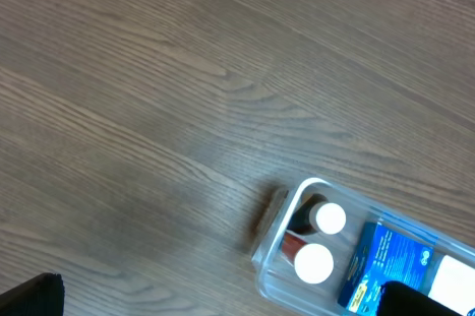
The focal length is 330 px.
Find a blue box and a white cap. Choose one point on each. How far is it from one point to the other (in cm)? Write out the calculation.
Blue box: at (392, 258), depth ≈ 40.1 cm
White cap: at (314, 260), depth ≈ 28.3 cm
Difference in the image plane ≈ 13.2 cm
Depth difference = 40.1 - 28.3 = 11.8 cm
Straight-line distance = √(difference in the image plane² + depth difference²) = √(13.2² + 11.8²) = 17.7 cm
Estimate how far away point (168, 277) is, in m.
0.407
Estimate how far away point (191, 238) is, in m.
0.411
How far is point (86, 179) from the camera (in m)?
0.398
